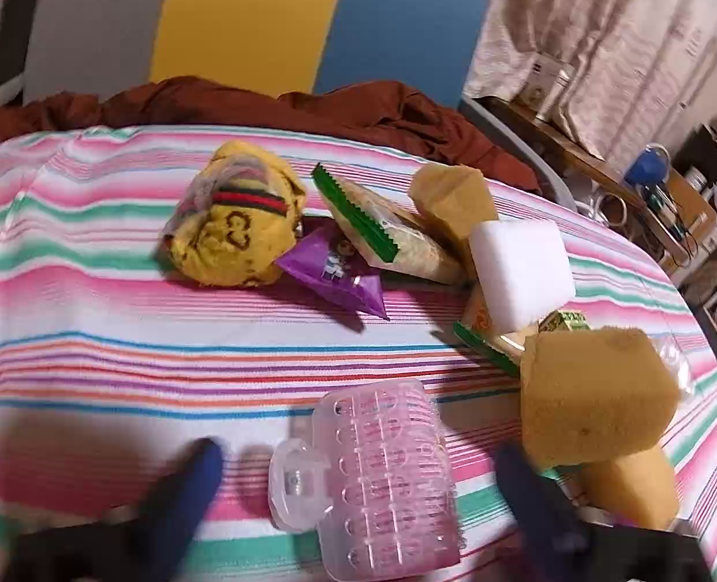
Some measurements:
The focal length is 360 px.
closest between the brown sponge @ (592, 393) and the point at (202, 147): the brown sponge @ (592, 393)
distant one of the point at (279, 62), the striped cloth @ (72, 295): the point at (279, 62)
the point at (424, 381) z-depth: 16.4 cm
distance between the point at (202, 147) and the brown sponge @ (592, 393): 30.2 cm
